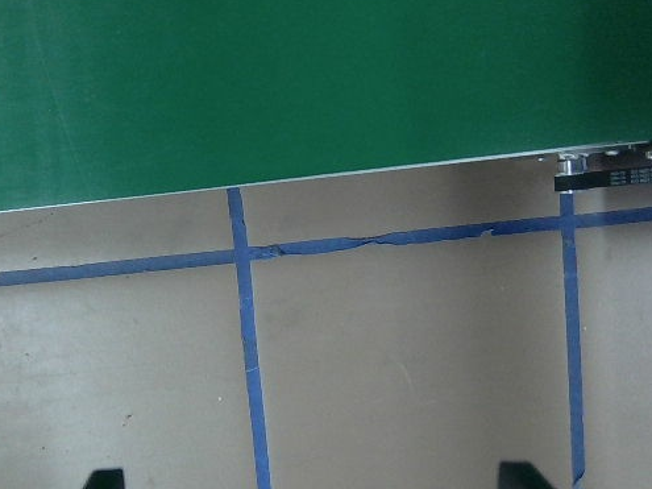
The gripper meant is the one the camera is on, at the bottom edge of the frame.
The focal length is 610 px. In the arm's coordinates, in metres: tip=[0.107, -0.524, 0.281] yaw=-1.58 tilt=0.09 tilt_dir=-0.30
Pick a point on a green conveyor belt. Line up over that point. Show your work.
Green conveyor belt: at (73, 71)
Going straight down, the gripper lands at: (270, 326)
Error right in the image ≈ -0.115 m
Error up in the image ≈ 0.163 m
Image right, in the arm's axes = (cos(yaw), sin(yaw)) = (cos(-1.58), sin(-1.58)) = (-0.009, -1.000)
Image up, in the arm's axes = (-sin(yaw), cos(yaw)) = (1.000, -0.009)
Move = error right · image right + error up · image up = -0.115 · (-0.009, -1.000) + 0.163 · (1.000, -0.009) = (0.164, 0.114) m
Target = tip + move = (0.107, -0.524) + (0.164, 0.114) = (0.271, -0.410) m
Length of the move = √(0.164² + 0.114²) = 0.200 m
Lined up before the move (within 0.02 m)? 0.200 ≥ 0.02, so no
